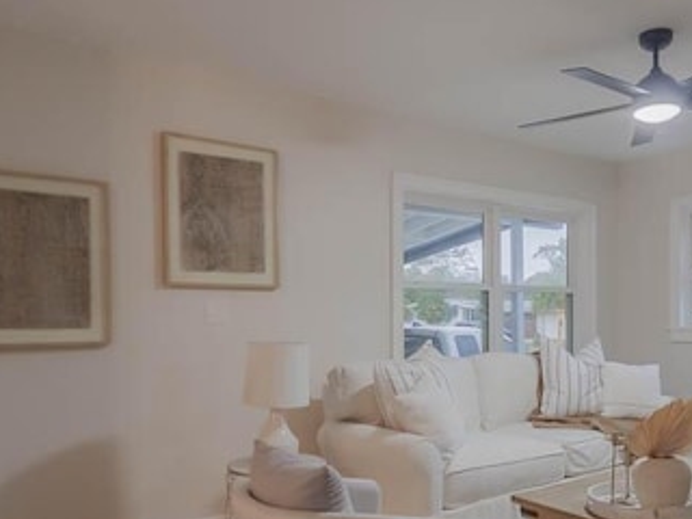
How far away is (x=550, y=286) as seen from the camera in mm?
5207

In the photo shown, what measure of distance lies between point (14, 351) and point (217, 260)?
99 cm

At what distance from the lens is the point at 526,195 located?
16.0ft

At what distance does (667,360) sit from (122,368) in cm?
388

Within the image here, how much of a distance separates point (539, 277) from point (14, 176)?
359cm

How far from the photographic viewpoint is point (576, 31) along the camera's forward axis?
2.93 metres

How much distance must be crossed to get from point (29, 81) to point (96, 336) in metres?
1.20

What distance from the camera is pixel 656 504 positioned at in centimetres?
217

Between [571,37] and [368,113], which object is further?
[368,113]

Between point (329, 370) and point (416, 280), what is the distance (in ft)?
3.53

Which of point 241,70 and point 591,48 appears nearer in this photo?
point 591,48

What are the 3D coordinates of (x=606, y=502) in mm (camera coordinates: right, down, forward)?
(971, 910, 2317)

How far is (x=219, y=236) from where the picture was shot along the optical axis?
3.70 meters

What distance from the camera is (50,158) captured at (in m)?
3.36

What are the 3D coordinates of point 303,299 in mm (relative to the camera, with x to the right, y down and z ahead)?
(-222, 238, 3964)

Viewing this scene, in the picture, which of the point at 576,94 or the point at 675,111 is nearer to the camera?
the point at 675,111

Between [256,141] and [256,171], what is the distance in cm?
18

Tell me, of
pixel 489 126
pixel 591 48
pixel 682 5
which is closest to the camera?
pixel 682 5

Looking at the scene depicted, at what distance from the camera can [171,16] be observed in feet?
10.2

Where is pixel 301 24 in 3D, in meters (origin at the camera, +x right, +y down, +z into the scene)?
(-0.18, -1.05, 3.11)

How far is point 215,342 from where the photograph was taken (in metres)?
3.68

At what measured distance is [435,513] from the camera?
2908mm

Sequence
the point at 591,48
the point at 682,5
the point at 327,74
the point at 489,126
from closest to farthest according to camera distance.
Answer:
the point at 682,5 < the point at 591,48 < the point at 327,74 < the point at 489,126
